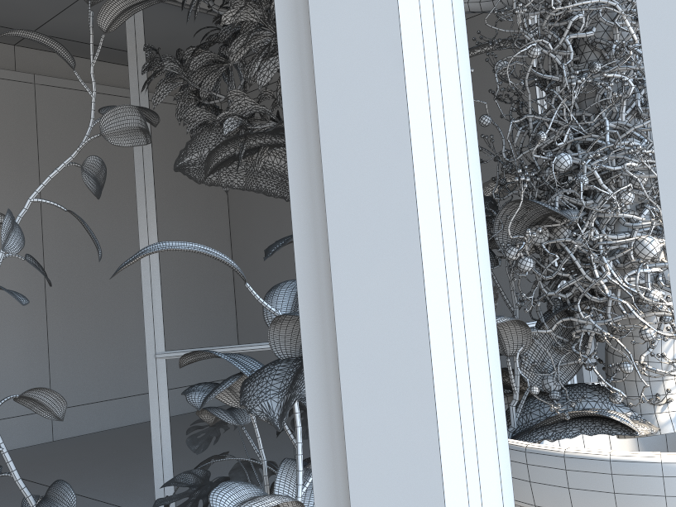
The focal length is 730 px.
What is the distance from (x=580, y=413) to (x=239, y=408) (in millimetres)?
503

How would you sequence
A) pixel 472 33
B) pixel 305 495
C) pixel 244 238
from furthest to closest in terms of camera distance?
pixel 244 238 > pixel 472 33 > pixel 305 495

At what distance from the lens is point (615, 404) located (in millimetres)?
1041

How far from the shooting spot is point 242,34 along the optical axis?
4.53 feet

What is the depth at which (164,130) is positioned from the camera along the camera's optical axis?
8828 mm

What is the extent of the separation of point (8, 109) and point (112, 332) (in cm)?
263

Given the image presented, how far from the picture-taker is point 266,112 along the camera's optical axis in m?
1.52

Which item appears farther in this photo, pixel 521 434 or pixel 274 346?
pixel 521 434

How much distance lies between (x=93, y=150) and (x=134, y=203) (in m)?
0.77

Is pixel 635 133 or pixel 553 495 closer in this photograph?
pixel 553 495

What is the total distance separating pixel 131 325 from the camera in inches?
326

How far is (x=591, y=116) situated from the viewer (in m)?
1.04

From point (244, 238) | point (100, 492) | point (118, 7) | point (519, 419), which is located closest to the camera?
point (519, 419)

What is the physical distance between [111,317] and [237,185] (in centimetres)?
690

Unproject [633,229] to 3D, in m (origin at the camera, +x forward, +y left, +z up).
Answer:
(0.99, -0.39, 0.03)

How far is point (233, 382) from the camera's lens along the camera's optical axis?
922 millimetres

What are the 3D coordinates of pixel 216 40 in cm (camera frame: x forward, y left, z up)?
(196, 33, 58)

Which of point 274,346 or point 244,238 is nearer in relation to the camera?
point 274,346

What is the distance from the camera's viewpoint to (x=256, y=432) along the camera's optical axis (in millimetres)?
1067

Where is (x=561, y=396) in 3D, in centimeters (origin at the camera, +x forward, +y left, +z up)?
(108, -32, -21)

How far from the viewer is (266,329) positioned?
8988 mm

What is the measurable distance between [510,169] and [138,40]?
4.37ft

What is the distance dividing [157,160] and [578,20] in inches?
318
